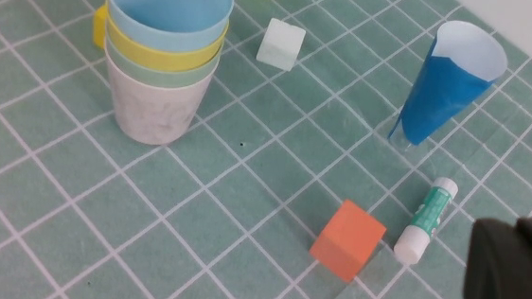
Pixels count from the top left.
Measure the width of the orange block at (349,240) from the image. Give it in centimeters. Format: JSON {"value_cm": 3.6}
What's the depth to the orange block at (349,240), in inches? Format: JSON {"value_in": 15.4}
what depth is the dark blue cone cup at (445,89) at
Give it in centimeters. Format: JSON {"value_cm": 41.7}
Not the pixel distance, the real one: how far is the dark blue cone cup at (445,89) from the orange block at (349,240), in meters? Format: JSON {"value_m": 0.130}
